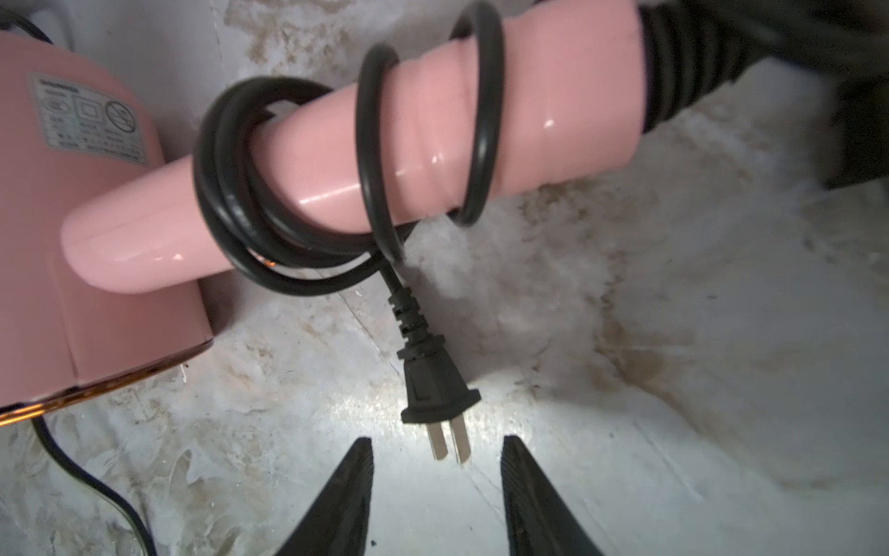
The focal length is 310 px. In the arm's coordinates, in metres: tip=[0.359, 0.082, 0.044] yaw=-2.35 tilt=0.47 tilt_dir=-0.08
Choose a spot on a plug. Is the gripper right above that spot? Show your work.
Plug: pixel (433, 380)
Spot straight below the gripper: (452, 427)
Offset right in the picture ≈ -0.006 m
Offset up in the picture ≈ 0.017 m
Picture right, in the arm's axes = (cos(yaw), sin(yaw)) = (cos(-2.35), sin(-2.35)) = (-0.703, -0.711)
Picture up, in the arm's axes = (-sin(yaw), cos(yaw)) = (0.711, -0.703)
Move = offset right × picture right + offset up × picture up = -0.006 × (-0.703, -0.711) + 0.017 × (0.711, -0.703) = (0.016, -0.008) m
Goal = tip + move = (0.359, 0.082) + (0.016, -0.008) = (0.375, 0.074) m
Distance to move = √(0.016² + (-0.008)²) = 0.018 m
Lined up (within 0.02 m)? 0.018 < 0.02, so yes
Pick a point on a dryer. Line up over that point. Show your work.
Dryer: pixel (96, 217)
Spot straight below the gripper: (452, 427)
Offset right in the picture ≈ -0.104 m
Offset up in the picture ≈ 0.066 m
Picture right, in the arm's axes = (cos(yaw), sin(yaw)) = (cos(-2.35), sin(-2.35)) = (-0.703, -0.711)
Picture up, in the arm's axes = (-sin(yaw), cos(yaw)) = (0.711, -0.703)
Move = offset right × picture right + offset up × picture up = -0.104 × (-0.703, -0.711) + 0.066 × (0.711, -0.703) = (0.120, 0.028) m
Goal = tip + move = (0.359, 0.082) + (0.120, 0.028) = (0.479, 0.110) m
Distance to move = √(0.120² + 0.028²) = 0.123 m
Lined up already (within 0.02 m)? 0.123 ≥ 0.02, so no
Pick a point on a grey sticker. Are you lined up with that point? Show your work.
Grey sticker: pixel (89, 118)
Spot straight below the gripper: (452, 427)
Offset right in the picture ≈ -0.127 m
Offset up in the picture ≈ 0.100 m
Picture right, in the arm's axes = (cos(yaw), sin(yaw)) = (cos(-2.35), sin(-2.35)) = (-0.703, -0.711)
Picture up, in the arm's axes = (-sin(yaw), cos(yaw)) = (0.711, -0.703)
Move = offset right × picture right + offset up × picture up = -0.127 × (-0.703, -0.711) + 0.100 × (0.711, -0.703) = (0.160, 0.020) m
Goal = tip + move = (0.359, 0.082) + (0.160, 0.020) = (0.519, 0.102) m
Distance to move = √(0.160² + 0.020²) = 0.161 m
Lined up (within 0.02 m)? 0.161 ≥ 0.02, so no
